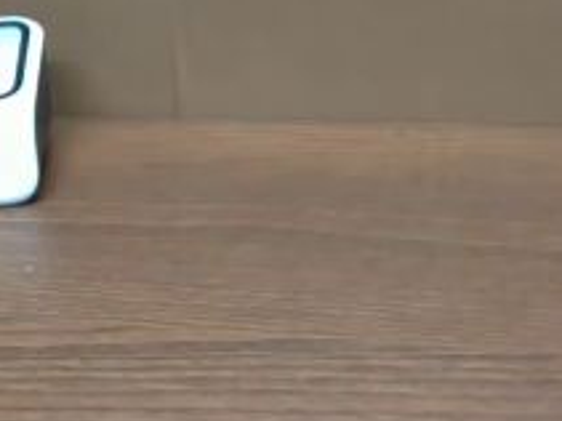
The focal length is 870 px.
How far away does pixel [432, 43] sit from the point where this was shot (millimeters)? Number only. 600
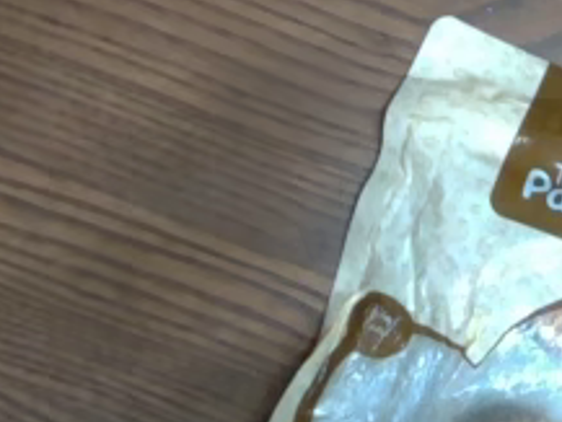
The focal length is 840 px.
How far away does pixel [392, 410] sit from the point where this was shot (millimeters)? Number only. 277
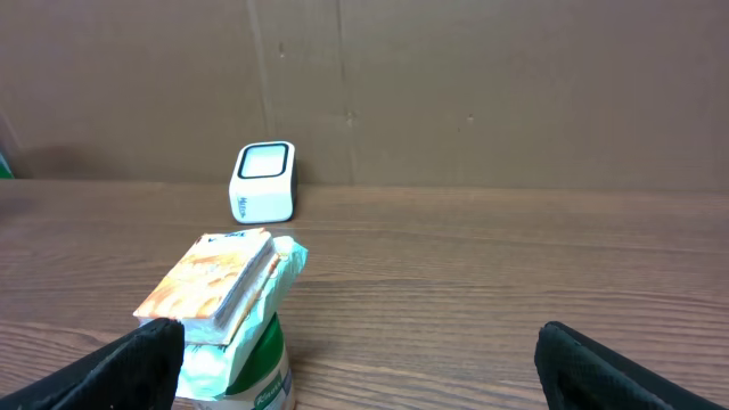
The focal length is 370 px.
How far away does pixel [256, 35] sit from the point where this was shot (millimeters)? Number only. 582
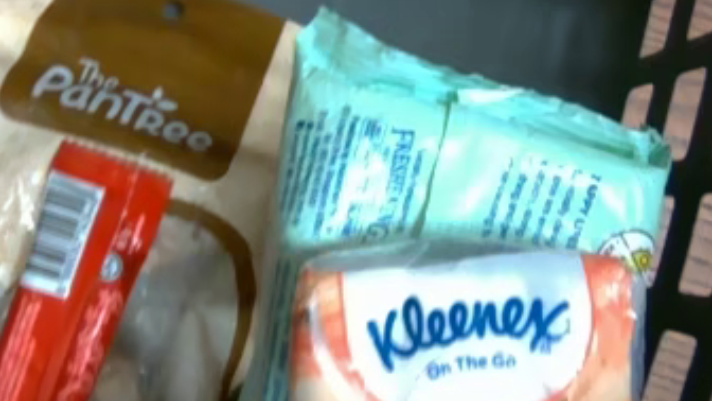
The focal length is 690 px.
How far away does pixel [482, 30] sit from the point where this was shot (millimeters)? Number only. 244
